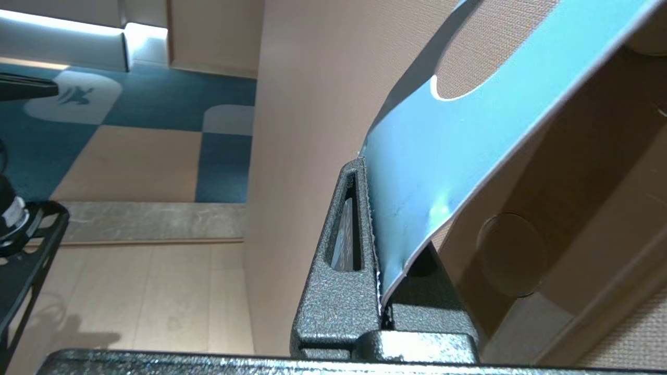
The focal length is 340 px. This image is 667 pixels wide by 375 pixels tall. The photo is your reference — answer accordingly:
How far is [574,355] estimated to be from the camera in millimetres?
136

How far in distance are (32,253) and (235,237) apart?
2.946ft

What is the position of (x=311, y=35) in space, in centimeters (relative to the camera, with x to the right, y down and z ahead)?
(-3.3, -20.6, 44.5)

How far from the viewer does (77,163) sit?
1.551 meters

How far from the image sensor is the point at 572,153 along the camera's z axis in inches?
5.01

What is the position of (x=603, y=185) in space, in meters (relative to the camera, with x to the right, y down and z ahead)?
(0.095, -0.002, 0.118)

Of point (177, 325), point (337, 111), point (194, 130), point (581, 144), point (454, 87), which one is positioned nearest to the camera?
point (581, 144)

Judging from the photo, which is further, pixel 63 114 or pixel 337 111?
pixel 63 114

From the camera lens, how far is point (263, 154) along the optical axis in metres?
0.835

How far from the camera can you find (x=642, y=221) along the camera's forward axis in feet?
0.350

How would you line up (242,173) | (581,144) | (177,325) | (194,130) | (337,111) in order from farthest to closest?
(194,130) → (242,173) → (177,325) → (337,111) → (581,144)

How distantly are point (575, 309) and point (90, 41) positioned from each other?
10.341 feet

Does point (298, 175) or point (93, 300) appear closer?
point (298, 175)

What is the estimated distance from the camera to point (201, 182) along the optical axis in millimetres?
1607

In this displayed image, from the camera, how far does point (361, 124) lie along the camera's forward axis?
30.0 centimetres

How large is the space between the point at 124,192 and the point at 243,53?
6.272 feet

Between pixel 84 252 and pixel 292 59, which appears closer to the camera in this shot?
pixel 292 59

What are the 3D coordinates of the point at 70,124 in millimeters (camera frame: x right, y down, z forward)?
(-1459, -361, 1817)

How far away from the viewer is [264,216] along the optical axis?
33.15 inches

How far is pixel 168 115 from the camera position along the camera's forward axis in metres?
2.099

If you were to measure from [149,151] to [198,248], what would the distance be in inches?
30.55

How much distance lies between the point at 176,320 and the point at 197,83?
81.79 inches

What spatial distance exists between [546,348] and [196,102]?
2.508m
